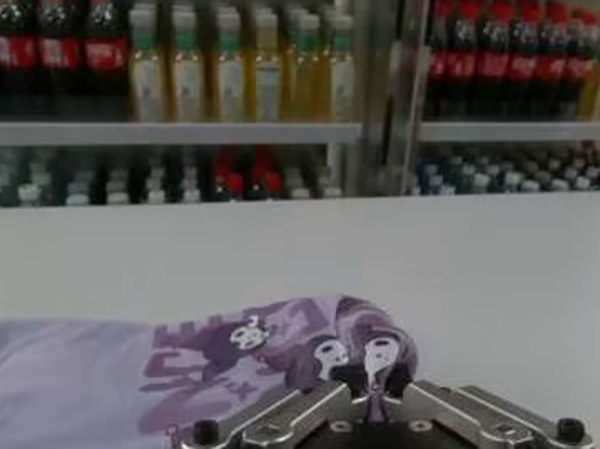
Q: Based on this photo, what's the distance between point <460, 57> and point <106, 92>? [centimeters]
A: 68.9 centimeters.
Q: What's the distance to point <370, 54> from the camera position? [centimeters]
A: 106.3 centimeters.
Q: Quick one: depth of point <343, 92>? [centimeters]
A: 108.7 centimeters.
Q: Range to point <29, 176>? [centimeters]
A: 114.4 centimeters.
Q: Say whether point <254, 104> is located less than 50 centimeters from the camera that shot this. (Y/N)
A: N.
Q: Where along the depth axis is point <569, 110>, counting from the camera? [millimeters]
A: 1222 millimeters.
